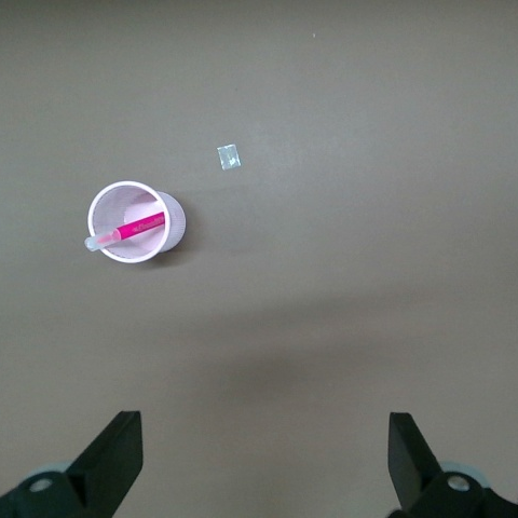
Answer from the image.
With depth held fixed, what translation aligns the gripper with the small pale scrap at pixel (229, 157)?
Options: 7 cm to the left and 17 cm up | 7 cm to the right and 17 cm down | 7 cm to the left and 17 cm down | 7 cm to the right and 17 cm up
7 cm to the left and 17 cm up

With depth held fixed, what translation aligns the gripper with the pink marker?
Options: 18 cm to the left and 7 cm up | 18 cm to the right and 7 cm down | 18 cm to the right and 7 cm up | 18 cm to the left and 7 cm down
18 cm to the left and 7 cm up

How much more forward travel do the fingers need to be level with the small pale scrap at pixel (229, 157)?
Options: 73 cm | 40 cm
40 cm

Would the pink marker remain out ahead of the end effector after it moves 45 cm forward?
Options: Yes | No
No

